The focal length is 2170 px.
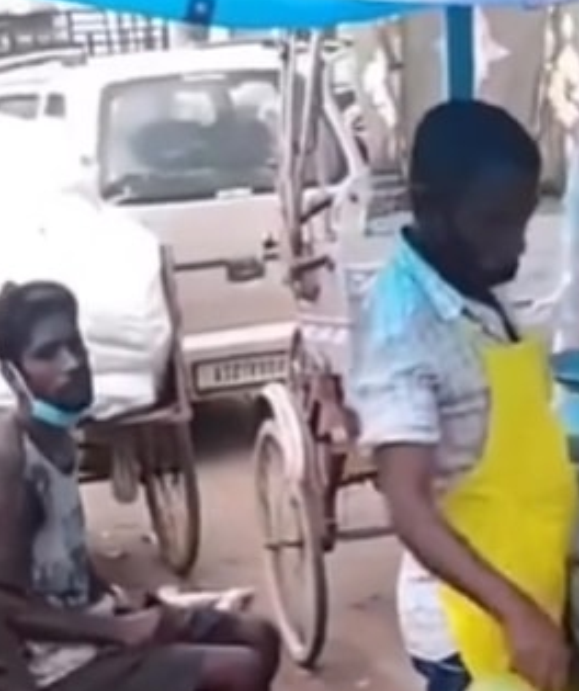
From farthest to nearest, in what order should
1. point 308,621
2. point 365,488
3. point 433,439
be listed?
point 365,488 → point 308,621 → point 433,439

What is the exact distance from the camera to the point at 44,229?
308 inches

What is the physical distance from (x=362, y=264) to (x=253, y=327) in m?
2.14

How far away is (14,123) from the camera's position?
9.62 meters

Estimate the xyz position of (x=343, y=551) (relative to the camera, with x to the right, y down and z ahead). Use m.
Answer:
(0.19, 0.74, 7.82)

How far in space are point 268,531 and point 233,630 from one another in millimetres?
1832

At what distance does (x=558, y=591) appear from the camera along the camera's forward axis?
3.71m

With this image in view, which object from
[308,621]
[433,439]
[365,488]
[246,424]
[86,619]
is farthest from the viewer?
[246,424]

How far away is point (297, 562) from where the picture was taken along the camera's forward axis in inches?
256

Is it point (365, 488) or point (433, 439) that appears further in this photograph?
point (365, 488)

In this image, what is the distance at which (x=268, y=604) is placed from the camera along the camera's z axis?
7.06m

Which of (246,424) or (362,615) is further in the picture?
(246,424)

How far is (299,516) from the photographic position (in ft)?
21.0

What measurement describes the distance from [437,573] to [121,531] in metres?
4.76

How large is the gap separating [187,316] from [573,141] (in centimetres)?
256

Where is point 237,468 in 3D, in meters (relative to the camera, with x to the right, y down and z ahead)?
(-0.22, 0.52, 9.13)

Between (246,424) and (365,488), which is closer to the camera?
(365,488)

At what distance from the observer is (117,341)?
7.09 metres

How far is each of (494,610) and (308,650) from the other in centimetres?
298

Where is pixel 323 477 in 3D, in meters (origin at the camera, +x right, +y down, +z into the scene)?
(0.10, 0.39, 6.45)

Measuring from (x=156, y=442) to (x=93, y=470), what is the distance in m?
0.30

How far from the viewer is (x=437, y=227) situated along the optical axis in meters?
3.69

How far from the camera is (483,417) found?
364 centimetres
